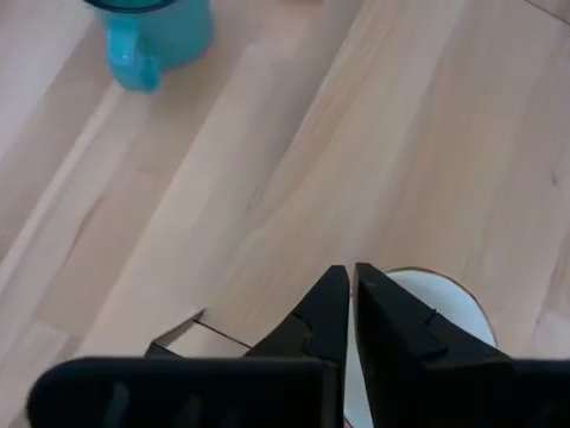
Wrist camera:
Which way, left or right, should you tell someone standing behind the camera and facing the same way to turn so the handle is straight ahead?
A: right
B: left

B: left

If the camera pans steadily, which direction, right or left, makes the handle drop out of view soonest?
A: right
B: left

A: right

